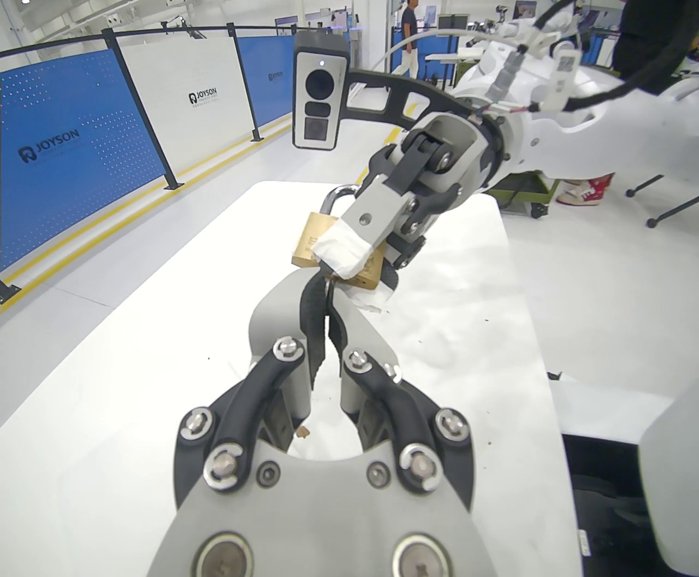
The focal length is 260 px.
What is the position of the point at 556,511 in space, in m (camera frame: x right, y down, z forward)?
(0.186, 0.180, 0.193)

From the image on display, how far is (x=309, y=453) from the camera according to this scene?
24.2 cm

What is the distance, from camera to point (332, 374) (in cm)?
29.9

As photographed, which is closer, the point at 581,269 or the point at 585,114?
the point at 585,114

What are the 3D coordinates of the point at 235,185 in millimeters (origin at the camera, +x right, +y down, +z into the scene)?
(-868, -964, 2352)

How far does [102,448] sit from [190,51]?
10.753 feet

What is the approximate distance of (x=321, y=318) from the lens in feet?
0.39

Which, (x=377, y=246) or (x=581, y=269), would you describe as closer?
(x=377, y=246)

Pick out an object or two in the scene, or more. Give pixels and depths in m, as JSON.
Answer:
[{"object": "lock", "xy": [310, 235], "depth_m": 0.135}, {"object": "key", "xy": [330, 278], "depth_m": 0.129}]

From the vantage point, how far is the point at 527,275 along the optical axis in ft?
4.21

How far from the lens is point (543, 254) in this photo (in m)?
1.38

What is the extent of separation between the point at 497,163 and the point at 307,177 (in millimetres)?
2440

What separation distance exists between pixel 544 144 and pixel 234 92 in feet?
11.77

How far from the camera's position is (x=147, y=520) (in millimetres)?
206

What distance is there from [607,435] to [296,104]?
70.5 cm

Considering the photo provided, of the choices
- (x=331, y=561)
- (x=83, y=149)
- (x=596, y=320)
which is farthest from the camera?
(x=83, y=149)

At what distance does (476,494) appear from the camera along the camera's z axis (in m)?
0.21

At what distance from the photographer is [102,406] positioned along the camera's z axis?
285 millimetres
